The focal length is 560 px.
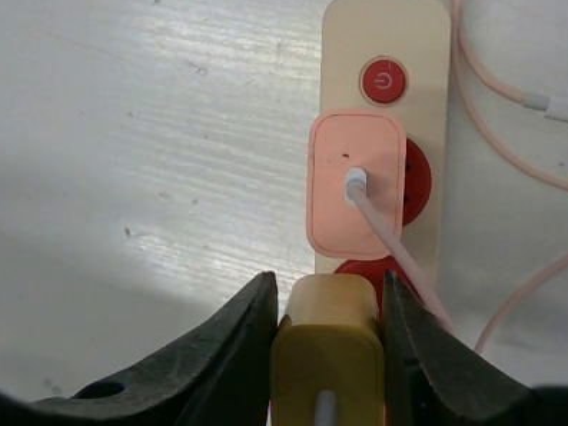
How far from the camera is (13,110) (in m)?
0.259

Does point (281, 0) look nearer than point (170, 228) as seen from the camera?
Yes

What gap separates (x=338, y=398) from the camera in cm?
7.1

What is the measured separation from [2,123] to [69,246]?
0.061 meters

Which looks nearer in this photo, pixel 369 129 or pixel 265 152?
pixel 369 129

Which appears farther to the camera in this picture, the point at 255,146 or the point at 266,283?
the point at 255,146

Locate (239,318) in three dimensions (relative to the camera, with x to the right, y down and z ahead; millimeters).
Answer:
(-8, 20, 110)

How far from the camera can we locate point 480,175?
220 mm

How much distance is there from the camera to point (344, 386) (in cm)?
7.7

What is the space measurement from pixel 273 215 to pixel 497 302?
0.328ft

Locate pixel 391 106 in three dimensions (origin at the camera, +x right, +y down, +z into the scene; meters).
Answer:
(0.038, -0.038, 0.197)

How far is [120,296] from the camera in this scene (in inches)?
10.19

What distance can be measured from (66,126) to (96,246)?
54mm

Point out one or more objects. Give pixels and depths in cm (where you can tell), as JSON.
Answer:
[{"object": "yellow plug", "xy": [328, 402]}, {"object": "pink plug", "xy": [335, 212], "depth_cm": 15.9}, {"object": "cream power strip", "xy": [352, 30], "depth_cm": 19.6}]

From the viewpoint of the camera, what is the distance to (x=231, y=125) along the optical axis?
239 mm

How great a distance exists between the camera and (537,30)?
20.9 cm

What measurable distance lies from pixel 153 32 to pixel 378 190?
13.6cm

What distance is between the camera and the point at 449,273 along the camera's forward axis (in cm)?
22.7
